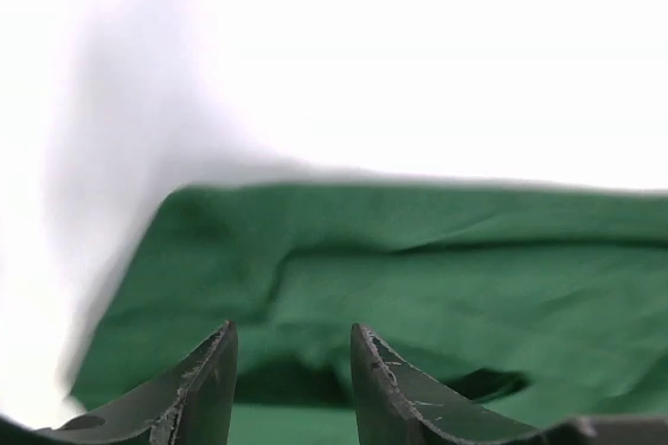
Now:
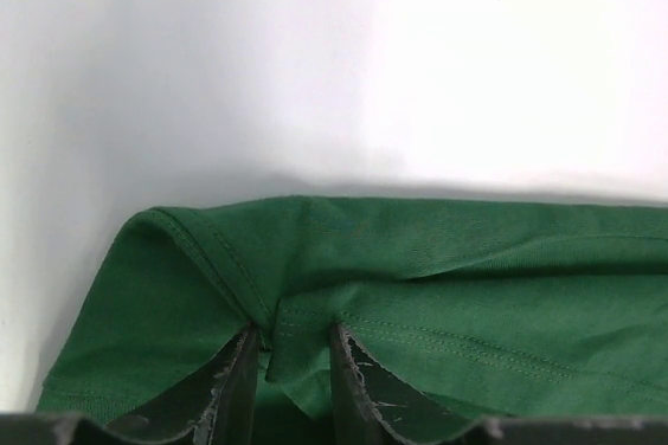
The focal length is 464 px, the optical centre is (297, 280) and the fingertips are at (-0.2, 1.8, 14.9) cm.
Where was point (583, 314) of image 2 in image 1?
[541, 279]
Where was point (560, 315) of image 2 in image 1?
[523, 280]
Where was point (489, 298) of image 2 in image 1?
[463, 267]
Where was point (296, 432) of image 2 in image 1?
[299, 382]
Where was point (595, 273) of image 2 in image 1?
[545, 245]
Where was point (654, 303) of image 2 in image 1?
[600, 269]
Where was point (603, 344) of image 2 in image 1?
[560, 306]
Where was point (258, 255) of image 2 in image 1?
[265, 229]
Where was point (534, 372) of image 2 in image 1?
[504, 330]
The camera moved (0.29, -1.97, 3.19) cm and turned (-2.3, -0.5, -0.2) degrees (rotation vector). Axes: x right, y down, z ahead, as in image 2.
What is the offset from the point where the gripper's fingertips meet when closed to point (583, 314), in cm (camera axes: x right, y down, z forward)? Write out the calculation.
In image 1: (541, 279)
Lens distortion: small
With the camera's turn undone = (541, 279) rotated by (2.3, 0.5, 0.2) degrees = (546, 261)
Parallax in y = 261 - 314 = -53 px
Pixels from centre = 261 - 280 = -19 px
Depth = (focal length * move down - pixels from centre * move ahead) / parallax = (464 * (-1.97) - (-19) * 3.19) / (-53) = (-914.08 - (-60.61)) / (-53) = -853.47 / (-53) = 16.1 cm
Right of the camera = (x - centre x) * depth / focal length = (583 - 297) * 16.1 / 464 = 9.9 cm
Down from the camera = (y - centre y) * depth / focal length = (314 - 280) * 16.1 / 464 = 1.2 cm
Offset = (right, down, depth) - fingertips = (9.9, 1.2, 16.1) - (-0.2, 1.8, 14.9) = (10.1, -0.6, 1.2) cm
Between the fingers? no
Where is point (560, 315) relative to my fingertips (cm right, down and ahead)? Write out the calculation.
In image 1: (523, 280)
Lens distortion: small
With the camera's turn undone = (523, 280) rotated by (2.3, 0.5, 0.2) degrees = (528, 262)
Parallax in y = 262 - 315 = -53 px
Pixels from centre = 262 - 280 = -18 px
Depth = (focal length * move down - pixels from centre * move ahead) / parallax = (464 * (-1.97) - (-18) * 3.19) / (-53) = (-914.08 - (-57.42)) / (-53) = -856.66 / (-53) = 16.2 cm
Right of the camera = (x - centre x) * depth / focal length = (560 - 297) * 16.2 / 464 = 9.2 cm
Down from the camera = (y - centre y) * depth / focal length = (315 - 280) * 16.2 / 464 = 1.2 cm
Offset = (right, down, depth) - fingertips = (9.2, 1.2, 16.2) - (-0.2, 1.8, 14.9) = (9.4, -0.6, 1.3) cm
Between the fingers? no
